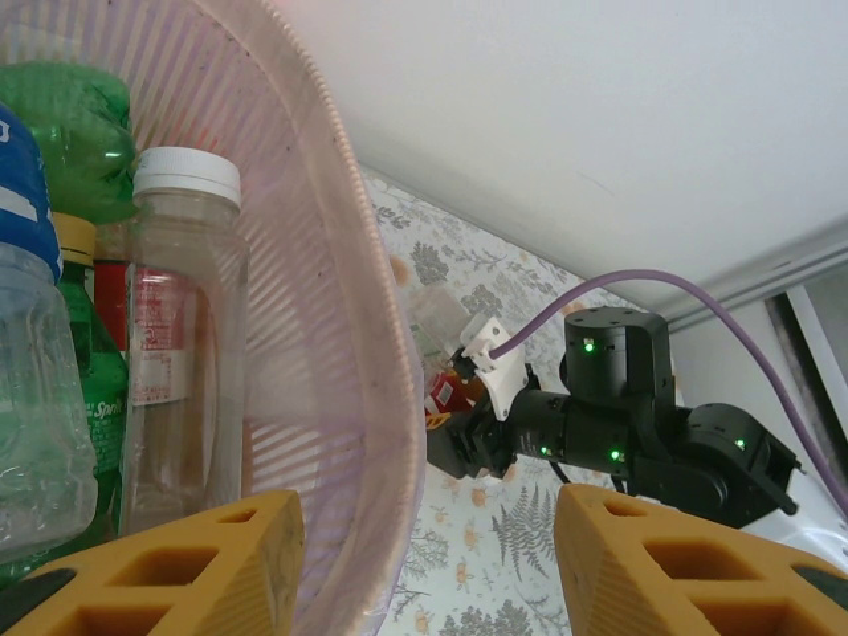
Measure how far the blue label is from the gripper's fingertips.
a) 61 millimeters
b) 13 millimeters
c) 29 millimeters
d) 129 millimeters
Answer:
d
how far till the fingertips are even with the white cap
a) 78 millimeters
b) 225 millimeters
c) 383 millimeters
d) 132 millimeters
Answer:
d
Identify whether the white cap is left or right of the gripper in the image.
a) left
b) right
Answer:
a
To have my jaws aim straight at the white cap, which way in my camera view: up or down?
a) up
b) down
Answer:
a
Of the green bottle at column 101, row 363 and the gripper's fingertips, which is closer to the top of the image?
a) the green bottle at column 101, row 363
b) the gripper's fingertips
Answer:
a
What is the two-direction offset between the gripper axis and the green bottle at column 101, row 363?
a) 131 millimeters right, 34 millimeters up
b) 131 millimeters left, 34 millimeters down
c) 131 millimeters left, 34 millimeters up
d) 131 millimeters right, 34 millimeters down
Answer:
b
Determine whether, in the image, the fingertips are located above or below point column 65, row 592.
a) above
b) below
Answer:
a
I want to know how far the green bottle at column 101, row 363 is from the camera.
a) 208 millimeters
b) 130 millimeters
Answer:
a
